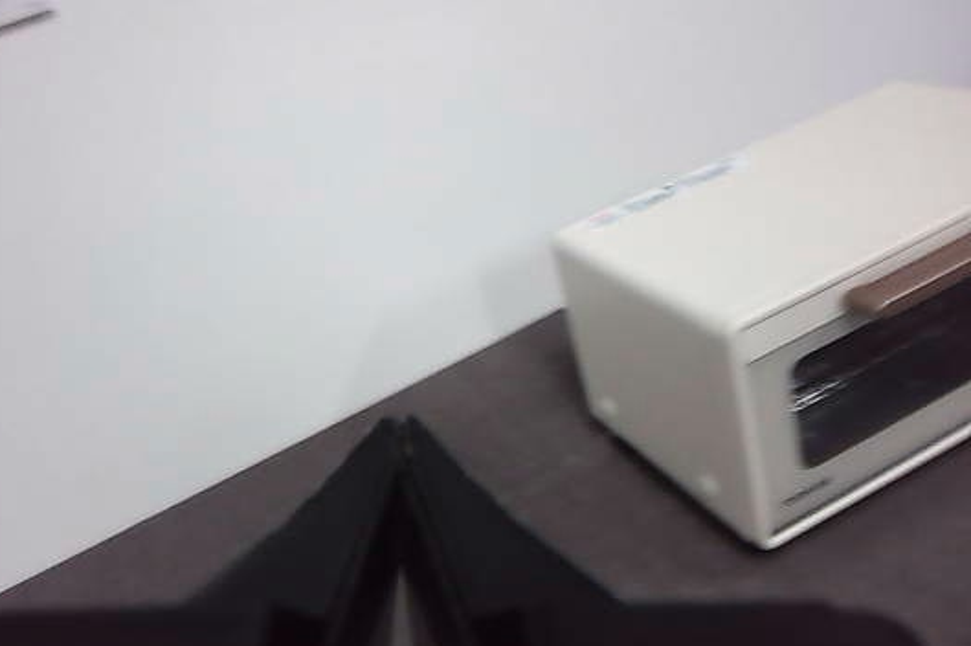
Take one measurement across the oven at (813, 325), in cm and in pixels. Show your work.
True size ~ 25.9 cm
Edges: (738, 156), (884, 485)
Size in the image = sqrt((884 - 738)**2 + (485 - 156)**2) = 360 px
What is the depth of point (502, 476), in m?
0.72
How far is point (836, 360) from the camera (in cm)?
51.5
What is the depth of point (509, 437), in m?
0.77
